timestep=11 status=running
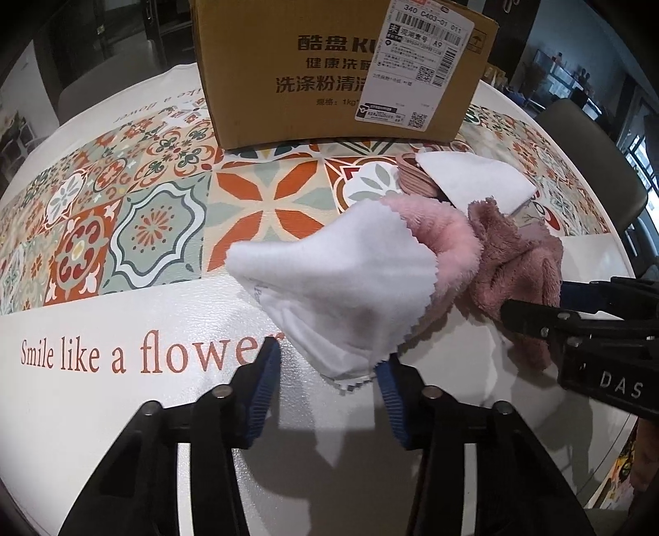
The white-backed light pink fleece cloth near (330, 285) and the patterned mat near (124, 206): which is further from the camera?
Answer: The patterned mat.
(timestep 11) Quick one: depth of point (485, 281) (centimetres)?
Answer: Around 11.7 cm.
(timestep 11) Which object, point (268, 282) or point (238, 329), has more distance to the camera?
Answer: Point (238, 329).
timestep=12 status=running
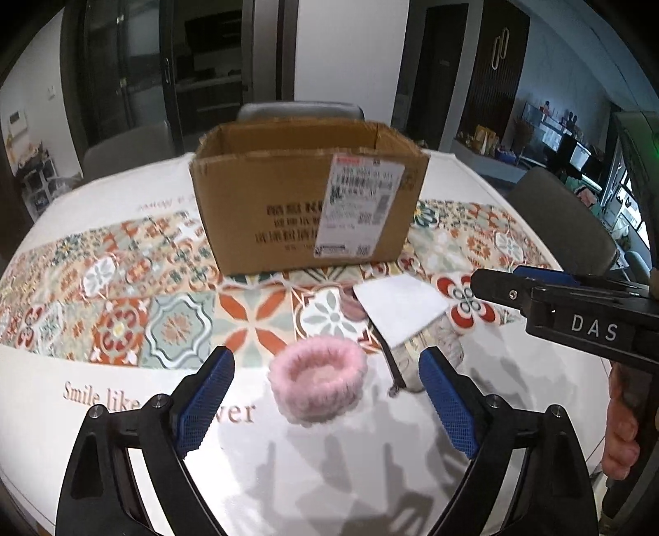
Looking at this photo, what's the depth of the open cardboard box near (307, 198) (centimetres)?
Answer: Around 23.3 cm.
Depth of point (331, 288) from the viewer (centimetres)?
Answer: Around 29.9 cm.
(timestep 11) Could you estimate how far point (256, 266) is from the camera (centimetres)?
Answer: Around 9.8 cm.
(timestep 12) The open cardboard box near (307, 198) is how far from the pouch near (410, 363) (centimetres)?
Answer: Around 18.7 cm.
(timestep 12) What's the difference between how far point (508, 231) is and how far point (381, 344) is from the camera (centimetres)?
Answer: Around 16.9 cm.
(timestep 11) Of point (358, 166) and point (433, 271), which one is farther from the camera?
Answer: Point (358, 166).
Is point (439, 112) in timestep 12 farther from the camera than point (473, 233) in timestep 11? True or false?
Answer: True.
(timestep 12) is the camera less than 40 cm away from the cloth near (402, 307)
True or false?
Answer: True.
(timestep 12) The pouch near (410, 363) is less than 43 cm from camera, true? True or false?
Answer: True.
